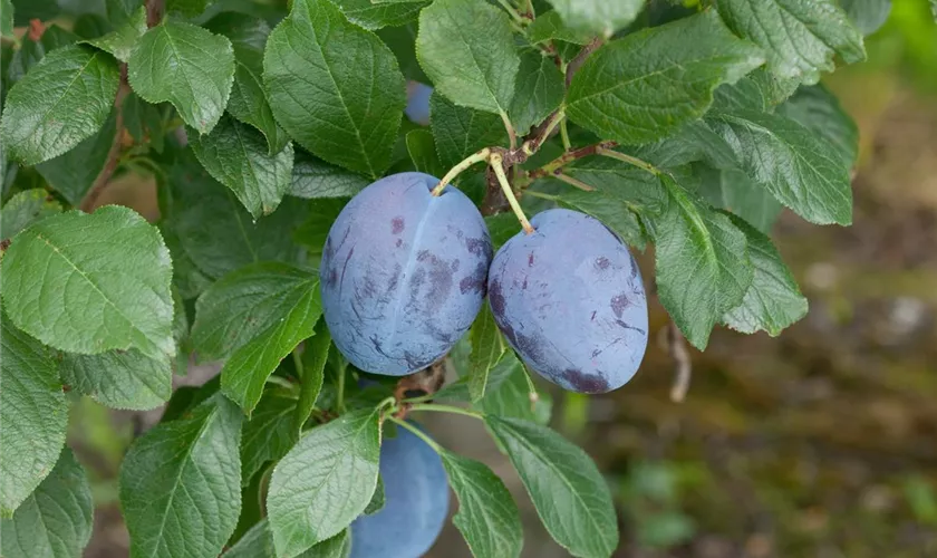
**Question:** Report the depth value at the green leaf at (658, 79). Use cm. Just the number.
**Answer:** 33.7

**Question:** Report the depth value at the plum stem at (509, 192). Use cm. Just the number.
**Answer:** 34.9

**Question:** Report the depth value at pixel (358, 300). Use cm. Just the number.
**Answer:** 35.4

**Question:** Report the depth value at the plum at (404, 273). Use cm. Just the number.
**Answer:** 34.7

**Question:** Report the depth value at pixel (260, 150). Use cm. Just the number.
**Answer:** 38.7

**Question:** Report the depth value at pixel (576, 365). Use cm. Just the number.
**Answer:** 34.8

